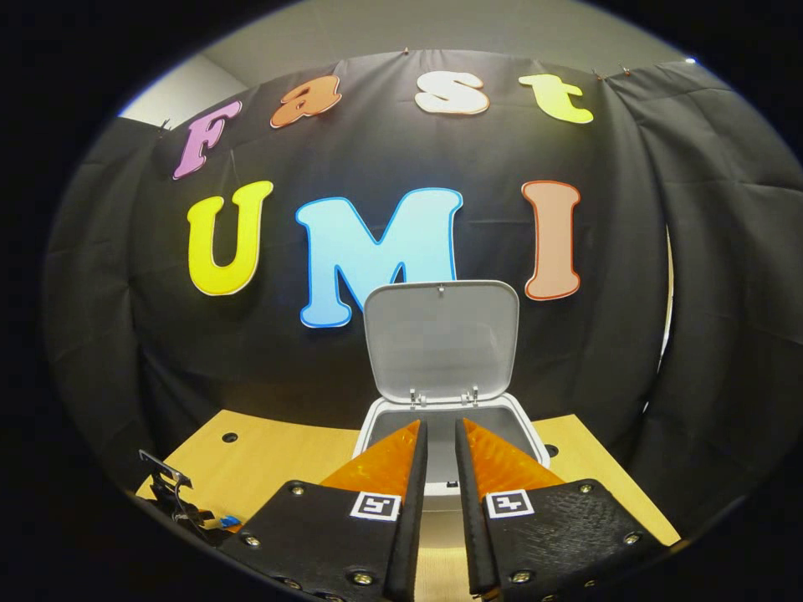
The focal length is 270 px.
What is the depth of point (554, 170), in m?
0.494
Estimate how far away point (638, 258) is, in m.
0.521
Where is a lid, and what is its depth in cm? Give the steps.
Pixel: (442, 324)
Edges: (368, 345), (516, 338)
Span in pixels = √((516 − 368)² + (345 − 338)²) = 148 px
True span ≈ 18.9 cm
Distance from the camera = focal length × true span / span in pixels = 270 × 18.9 / 148 = 34.5 cm
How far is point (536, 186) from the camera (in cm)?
49.4
